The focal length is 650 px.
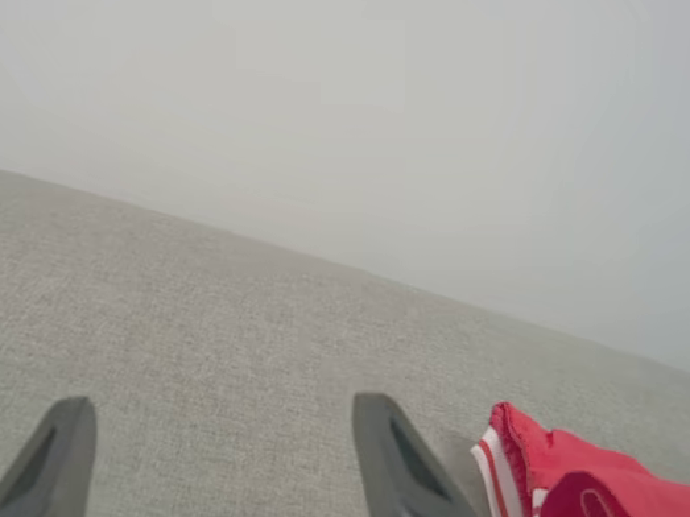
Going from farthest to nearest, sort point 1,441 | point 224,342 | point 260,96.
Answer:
point 260,96 > point 224,342 > point 1,441

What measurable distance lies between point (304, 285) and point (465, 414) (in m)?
0.130

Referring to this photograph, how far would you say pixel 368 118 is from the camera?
61.4 cm

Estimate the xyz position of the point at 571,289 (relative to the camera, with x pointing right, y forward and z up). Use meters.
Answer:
(0.233, 0.722, -0.034)

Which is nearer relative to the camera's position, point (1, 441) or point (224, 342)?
point (1, 441)

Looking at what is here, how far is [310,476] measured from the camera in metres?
0.260

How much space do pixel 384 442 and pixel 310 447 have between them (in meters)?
0.192

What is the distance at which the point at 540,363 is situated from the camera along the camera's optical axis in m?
0.400

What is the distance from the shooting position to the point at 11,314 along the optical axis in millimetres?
292

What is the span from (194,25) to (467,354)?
36.9cm

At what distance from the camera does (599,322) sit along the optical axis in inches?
29.29

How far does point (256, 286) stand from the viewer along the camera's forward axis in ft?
1.275

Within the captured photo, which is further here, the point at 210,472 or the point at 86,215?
the point at 86,215

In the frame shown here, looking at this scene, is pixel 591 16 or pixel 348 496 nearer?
pixel 348 496

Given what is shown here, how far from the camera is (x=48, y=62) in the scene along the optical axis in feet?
1.831

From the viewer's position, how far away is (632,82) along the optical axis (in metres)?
0.626

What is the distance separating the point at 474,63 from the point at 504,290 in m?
0.239

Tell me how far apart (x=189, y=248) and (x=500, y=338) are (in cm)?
20.2

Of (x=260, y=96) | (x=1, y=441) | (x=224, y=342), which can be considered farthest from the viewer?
(x=260, y=96)

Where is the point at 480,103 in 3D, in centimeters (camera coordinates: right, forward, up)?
(11.9, 61.8, 13.8)

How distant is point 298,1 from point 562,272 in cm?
38.0

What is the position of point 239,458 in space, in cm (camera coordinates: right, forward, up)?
(-4.2, 25.6, -8.1)

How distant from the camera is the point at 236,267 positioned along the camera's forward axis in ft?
1.331
